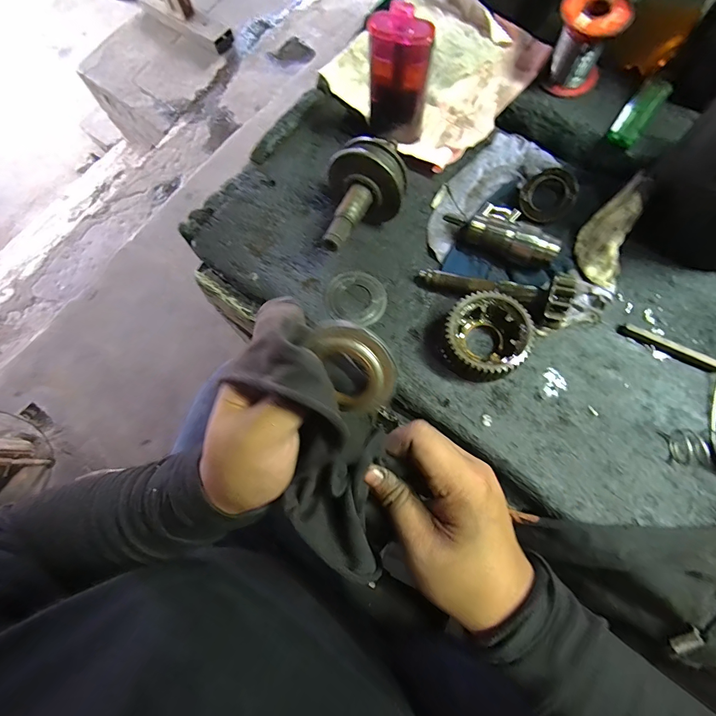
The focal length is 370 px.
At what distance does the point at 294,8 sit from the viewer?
74.24 inches

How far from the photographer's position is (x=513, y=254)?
0.944ft

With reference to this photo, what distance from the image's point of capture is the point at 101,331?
1.304 meters

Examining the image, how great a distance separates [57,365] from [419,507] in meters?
1.447

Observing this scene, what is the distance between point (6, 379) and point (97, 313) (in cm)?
33.6

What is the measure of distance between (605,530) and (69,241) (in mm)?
2093

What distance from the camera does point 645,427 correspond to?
0.892 feet

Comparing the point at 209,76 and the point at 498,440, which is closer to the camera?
the point at 498,440

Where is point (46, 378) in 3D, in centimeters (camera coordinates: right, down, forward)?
(-101.5, 6.8, 120.3)

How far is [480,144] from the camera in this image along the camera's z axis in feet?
1.092

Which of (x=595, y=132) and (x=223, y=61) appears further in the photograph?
(x=223, y=61)

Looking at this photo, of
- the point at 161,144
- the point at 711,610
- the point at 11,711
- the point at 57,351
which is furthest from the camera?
the point at 161,144

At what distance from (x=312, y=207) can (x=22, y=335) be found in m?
1.829

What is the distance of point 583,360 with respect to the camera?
0.288 meters

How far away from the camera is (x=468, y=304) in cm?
27.6

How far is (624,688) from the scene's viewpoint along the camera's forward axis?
0.540 feet

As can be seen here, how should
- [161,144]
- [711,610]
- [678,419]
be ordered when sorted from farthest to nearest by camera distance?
[161,144], [678,419], [711,610]

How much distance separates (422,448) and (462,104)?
0.320 m

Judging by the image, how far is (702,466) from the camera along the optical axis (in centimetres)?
26.1

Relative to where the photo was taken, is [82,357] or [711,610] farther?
[82,357]

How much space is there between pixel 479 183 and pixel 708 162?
14.8 cm

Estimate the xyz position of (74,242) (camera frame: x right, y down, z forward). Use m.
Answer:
(-1.247, -0.508, 1.629)

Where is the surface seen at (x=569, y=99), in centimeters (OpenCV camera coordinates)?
(19.4, -23.6, 33.9)
